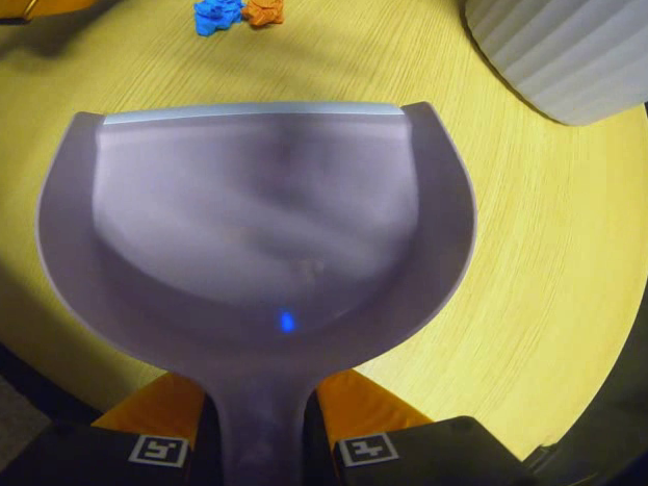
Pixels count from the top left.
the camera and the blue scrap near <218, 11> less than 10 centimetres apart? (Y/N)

N

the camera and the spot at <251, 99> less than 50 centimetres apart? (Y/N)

Y

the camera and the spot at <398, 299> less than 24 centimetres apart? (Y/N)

Y

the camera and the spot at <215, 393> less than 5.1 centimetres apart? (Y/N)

N

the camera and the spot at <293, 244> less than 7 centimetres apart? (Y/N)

N

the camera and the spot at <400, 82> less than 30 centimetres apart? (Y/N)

Y

